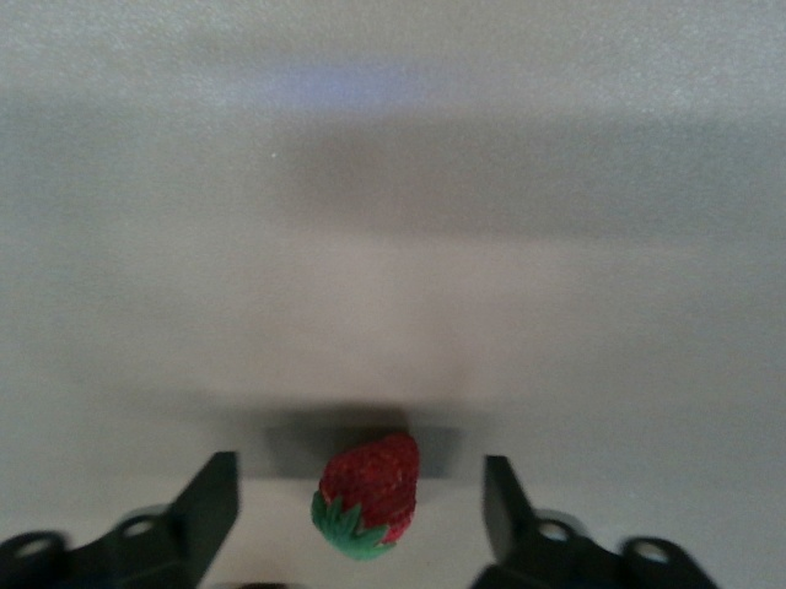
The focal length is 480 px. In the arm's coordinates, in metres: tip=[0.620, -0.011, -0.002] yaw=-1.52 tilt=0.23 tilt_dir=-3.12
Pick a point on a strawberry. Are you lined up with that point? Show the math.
Strawberry: at (364, 500)
Where the gripper would land: (364, 469)
Offset right in the picture ≈ 0.001 m
Offset up in the picture ≈ 0.008 m (measured parallel to the ground, though from here the point appears below the landing spot)
Picture right, in the arm's axes = (cos(yaw), sin(yaw)) = (cos(-1.52), sin(-1.52)) = (0.051, -0.999)
Picture up, in the arm's axes = (-sin(yaw), cos(yaw)) = (0.999, 0.051)
Move = offset right × picture right + offset up × picture up = 0.001 × (0.051, -0.999) + 0.008 × (0.999, 0.051) = (0.008, -0.001) m
Target = tip + move = (0.620, -0.011) + (0.008, -0.001) = (0.628, -0.012) m
Length of the move = √(0.008² + (-0.001)²) = 0.008 m
Lined up (within 0.02 m)? 0.008 < 0.02, so yes
